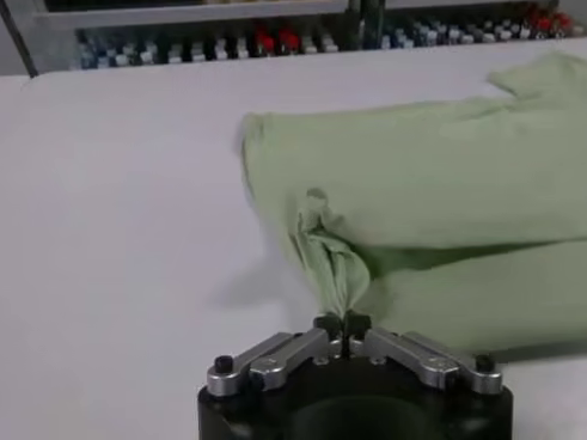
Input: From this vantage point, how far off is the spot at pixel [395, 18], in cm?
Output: I'd say 146.0 cm.
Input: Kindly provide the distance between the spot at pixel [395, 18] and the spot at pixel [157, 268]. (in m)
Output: ~1.484 m
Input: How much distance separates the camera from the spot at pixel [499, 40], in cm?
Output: About 135.3 cm from the camera.
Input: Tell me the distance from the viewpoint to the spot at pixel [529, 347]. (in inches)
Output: I'd estimate 9.8 in.
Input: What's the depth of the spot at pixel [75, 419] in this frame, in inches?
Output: Roughly 8.6 in.
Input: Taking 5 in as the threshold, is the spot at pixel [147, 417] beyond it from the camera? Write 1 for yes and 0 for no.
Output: 1
